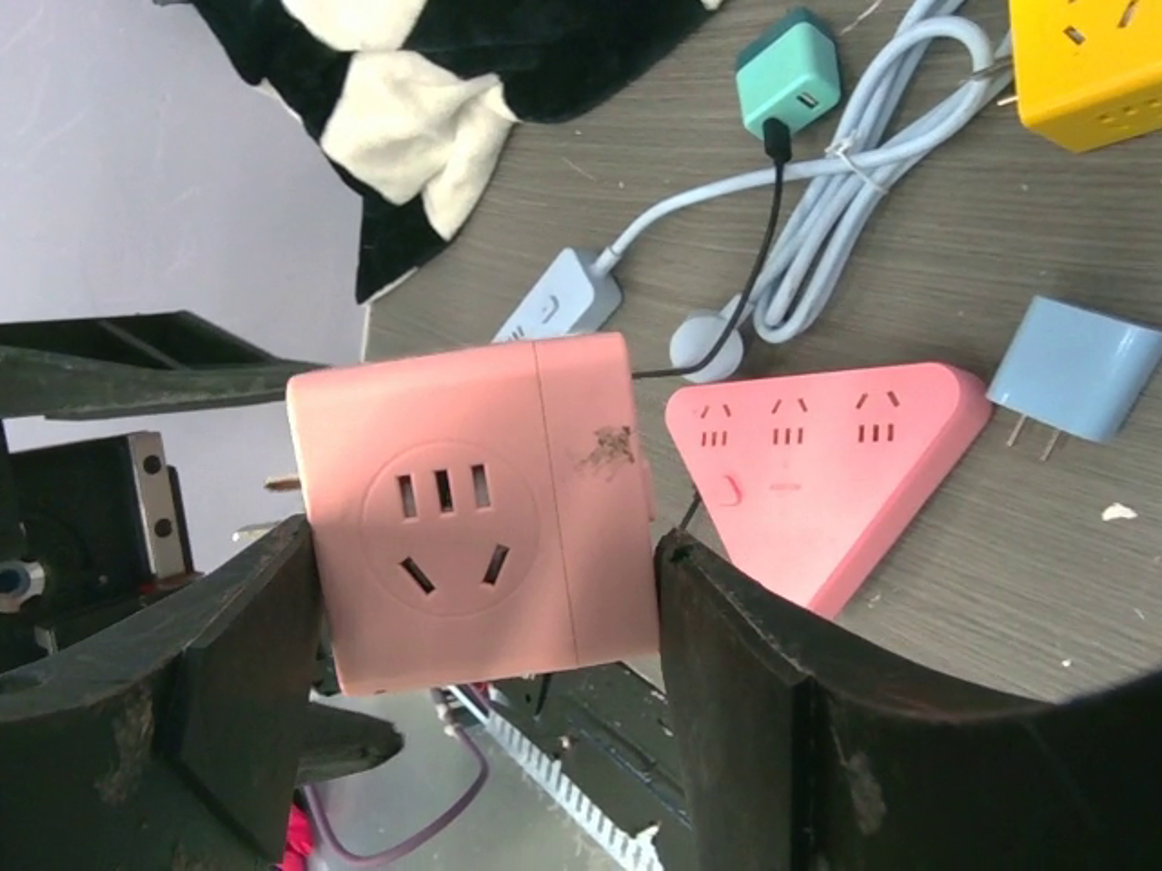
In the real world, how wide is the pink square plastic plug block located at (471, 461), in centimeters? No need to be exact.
6 cm
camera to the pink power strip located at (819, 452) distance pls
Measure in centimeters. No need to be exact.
35 cm
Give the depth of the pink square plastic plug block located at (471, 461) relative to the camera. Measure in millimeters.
128 mm
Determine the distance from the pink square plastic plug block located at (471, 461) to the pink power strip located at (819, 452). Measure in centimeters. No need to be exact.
26 cm
